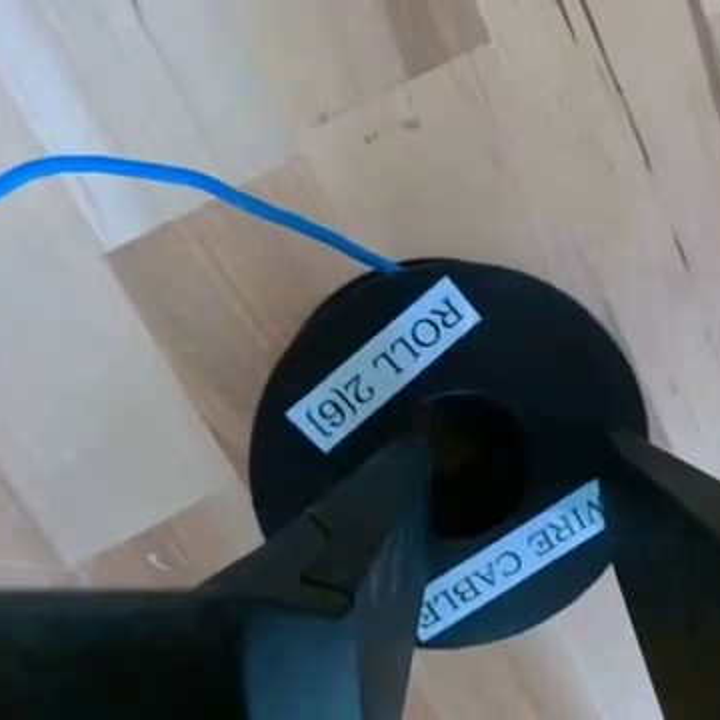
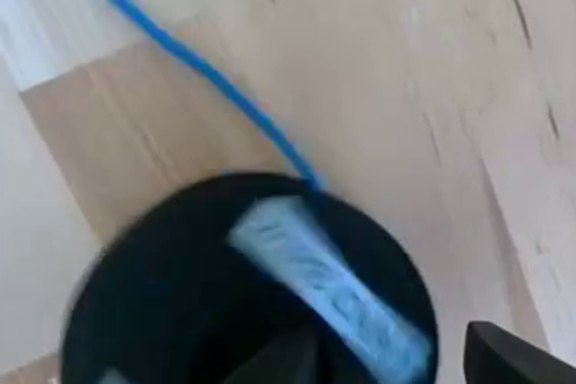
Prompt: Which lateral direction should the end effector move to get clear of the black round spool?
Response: right

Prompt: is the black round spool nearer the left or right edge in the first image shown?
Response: right

